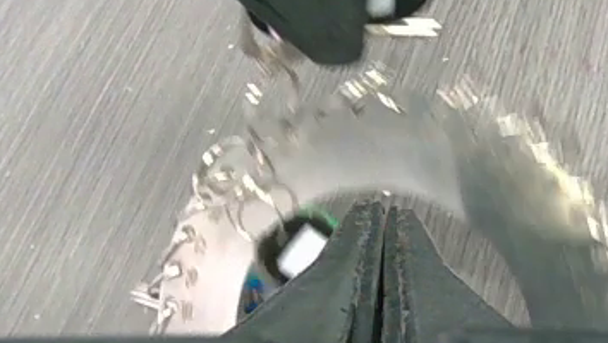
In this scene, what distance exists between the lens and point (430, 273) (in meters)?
0.103

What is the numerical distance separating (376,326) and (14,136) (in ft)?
1.003

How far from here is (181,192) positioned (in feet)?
1.008

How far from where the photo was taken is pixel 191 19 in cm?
35.6

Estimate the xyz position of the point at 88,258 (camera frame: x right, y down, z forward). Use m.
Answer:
(-0.084, 0.034, 0.310)

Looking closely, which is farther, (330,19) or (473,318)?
(330,19)

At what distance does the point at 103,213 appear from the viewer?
318mm

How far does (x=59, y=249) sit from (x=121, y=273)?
35 mm

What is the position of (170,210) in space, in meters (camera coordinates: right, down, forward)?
(-0.052, 0.015, 0.305)

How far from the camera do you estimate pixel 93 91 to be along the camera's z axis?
0.358 m

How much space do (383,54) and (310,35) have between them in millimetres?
124

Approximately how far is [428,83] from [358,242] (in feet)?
0.585

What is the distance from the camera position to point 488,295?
0.770ft

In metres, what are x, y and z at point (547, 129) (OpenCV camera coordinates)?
(0.087, -0.015, 0.256)

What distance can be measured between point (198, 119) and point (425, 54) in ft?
0.330

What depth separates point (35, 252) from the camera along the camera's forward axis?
32.2cm

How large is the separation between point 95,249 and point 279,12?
6.63 inches

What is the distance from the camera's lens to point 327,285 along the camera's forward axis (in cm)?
10.1

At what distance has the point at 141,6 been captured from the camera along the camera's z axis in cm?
37.5
